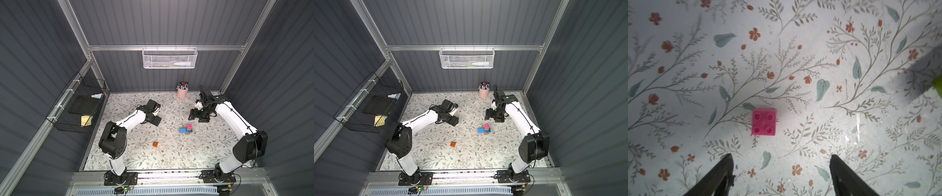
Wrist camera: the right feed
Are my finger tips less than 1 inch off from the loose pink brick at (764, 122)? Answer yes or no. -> no
